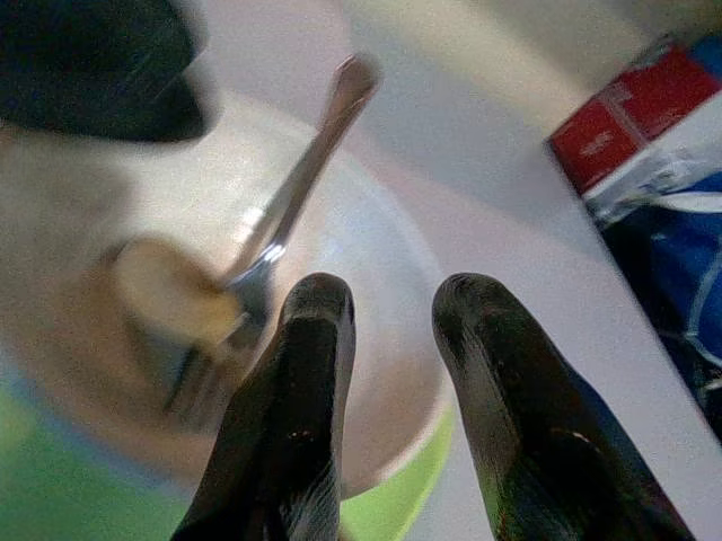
> How far away does the spot at [152, 318] sit from the point where this was shot in centimetres? Tell me briefly.
Somewhere near 15.8 cm.
> Let me know the depth of the spot at [271, 202]. [centimetres] Tell me briefly.
Roughly 20.3 cm from the viewpoint.
> What distance separates the spot at [135, 290] from the camera in centimetres? Answer in a sentence.
That's 15.9 cm.
